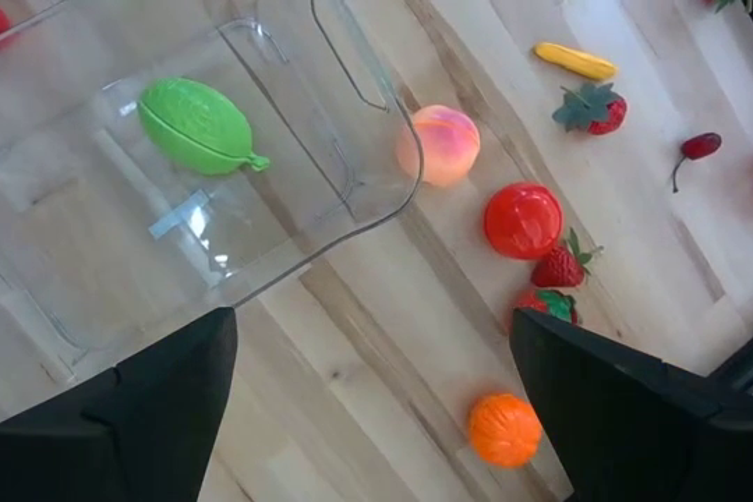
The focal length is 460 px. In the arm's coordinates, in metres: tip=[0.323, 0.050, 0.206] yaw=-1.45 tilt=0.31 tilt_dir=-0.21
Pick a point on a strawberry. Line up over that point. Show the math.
Strawberry: pixel (591, 112)
Spot straight below the gripper: (326, 255)
Offset right in the image ≈ 0.191 m
Offset up in the image ≈ 0.103 m
Image right, in the arm's axes = (cos(yaw), sin(yaw)) = (cos(-1.45), sin(-1.45)) = (0.121, -0.993)
Image up, in the arm's axes = (-sin(yaw), cos(yaw)) = (0.993, 0.121)
Move = offset right × image right + offset up × image up = 0.191 × (0.121, -0.993) + 0.103 × (0.993, 0.121) = (0.125, -0.177) m
Target = tip + move = (0.323, 0.050) + (0.125, -0.177) = (0.448, -0.127) m
Distance to move = √(0.125² + (-0.177)²) = 0.217 m
Lined up to begin with (within 0.02 m)? 0.217 ≥ 0.02, so no
